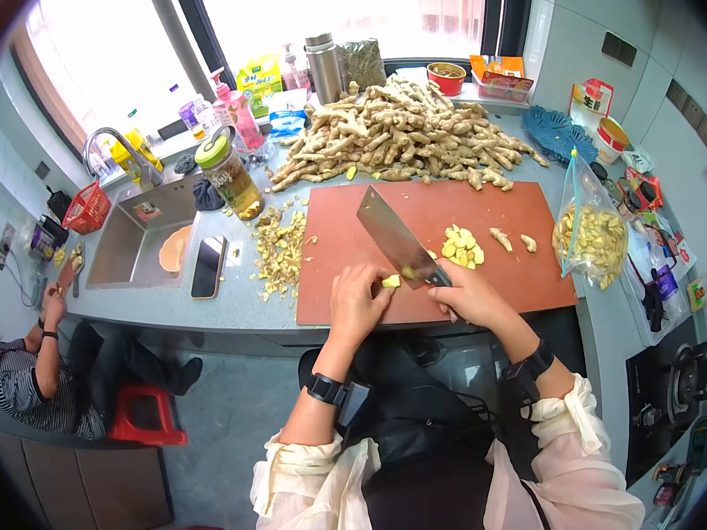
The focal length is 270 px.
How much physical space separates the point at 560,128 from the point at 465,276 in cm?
71.6

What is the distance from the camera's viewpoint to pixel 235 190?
0.50m

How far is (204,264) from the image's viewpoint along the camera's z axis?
54.9 centimetres

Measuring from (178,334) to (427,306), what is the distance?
1.43 meters

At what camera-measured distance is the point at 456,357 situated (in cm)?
107.5

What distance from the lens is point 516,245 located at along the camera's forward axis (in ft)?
1.48

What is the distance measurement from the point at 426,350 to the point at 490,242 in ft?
2.42

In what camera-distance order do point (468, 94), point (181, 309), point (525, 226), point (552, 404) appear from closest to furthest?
point (552, 404) → point (525, 226) → point (181, 309) → point (468, 94)

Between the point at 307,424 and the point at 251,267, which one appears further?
the point at 251,267

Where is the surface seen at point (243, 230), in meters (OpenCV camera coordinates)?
(-0.251, -0.077, 0.578)

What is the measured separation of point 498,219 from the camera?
485mm

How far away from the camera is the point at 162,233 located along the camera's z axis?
3.064ft

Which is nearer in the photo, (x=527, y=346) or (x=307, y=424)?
(x=527, y=346)

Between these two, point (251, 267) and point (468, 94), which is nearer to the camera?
point (251, 267)

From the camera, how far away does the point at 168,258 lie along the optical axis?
31.45 inches

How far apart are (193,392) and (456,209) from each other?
59.98 inches

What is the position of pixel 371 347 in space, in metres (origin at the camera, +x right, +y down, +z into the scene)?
(0.041, 0.190, 0.601)

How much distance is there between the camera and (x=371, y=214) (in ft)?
1.52

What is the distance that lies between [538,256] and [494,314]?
222 mm

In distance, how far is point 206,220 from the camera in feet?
2.00

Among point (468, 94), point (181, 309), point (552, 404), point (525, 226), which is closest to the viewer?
point (552, 404)

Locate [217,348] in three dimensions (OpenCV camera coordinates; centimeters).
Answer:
(-71.2, 43.7, 124.3)

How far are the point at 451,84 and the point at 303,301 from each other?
708 mm
